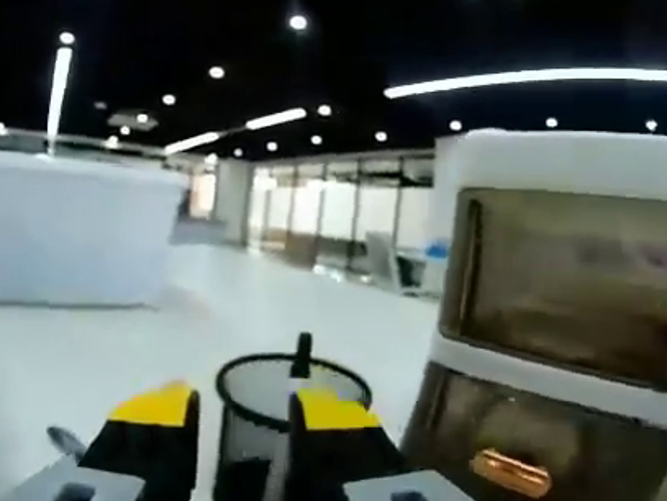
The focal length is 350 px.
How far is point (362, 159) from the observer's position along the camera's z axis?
548.0cm

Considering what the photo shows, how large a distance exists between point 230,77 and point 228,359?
407.3 centimetres

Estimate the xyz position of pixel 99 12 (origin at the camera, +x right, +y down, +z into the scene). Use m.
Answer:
(-1.993, -2.215, 2.069)

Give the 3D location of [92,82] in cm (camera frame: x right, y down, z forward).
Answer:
(-308.7, -227.1, 340.1)

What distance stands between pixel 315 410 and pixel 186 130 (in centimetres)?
543.9

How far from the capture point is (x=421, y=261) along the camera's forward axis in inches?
116.84

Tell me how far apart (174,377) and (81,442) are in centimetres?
15.9

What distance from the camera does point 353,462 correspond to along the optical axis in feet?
0.230

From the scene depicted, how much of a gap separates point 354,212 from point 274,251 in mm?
1429

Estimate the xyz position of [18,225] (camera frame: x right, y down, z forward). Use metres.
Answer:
(-0.444, -0.031, 0.346)

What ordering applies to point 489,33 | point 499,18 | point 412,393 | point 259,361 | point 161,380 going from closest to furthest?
point 259,361
point 161,380
point 412,393
point 499,18
point 489,33

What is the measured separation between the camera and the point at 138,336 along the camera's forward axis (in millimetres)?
418

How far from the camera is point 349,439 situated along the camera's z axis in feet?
0.260

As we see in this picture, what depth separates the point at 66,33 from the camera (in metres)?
2.209

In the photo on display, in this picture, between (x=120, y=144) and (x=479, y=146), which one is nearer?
(x=479, y=146)

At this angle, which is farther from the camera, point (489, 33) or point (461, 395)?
point (489, 33)

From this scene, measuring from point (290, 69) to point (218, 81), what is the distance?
3.181 feet

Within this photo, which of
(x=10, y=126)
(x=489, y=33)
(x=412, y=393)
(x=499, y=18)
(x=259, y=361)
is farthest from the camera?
(x=10, y=126)

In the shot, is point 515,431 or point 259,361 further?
point 259,361

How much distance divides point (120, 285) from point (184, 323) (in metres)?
0.127

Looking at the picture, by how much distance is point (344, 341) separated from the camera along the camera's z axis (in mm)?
569

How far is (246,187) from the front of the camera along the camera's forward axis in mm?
5282

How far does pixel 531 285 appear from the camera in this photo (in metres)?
0.111
